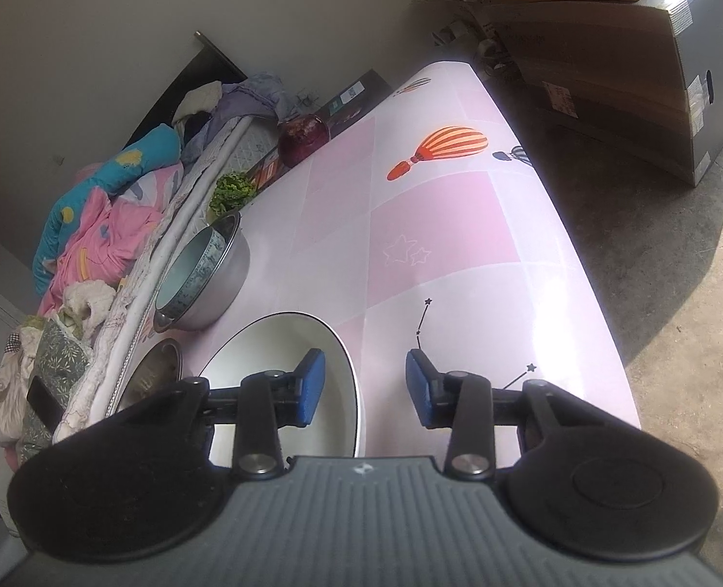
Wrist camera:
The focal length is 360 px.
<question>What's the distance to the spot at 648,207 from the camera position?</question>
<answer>approx. 0.587 m</answer>
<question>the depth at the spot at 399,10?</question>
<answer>approx. 1.246 m</answer>
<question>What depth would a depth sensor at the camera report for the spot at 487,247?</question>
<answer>approx. 0.203 m</answer>
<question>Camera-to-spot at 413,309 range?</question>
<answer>approx. 0.202 m</answer>
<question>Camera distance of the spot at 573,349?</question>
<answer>approx. 0.147 m</answer>
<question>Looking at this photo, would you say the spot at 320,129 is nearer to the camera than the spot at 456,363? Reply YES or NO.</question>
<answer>NO</answer>
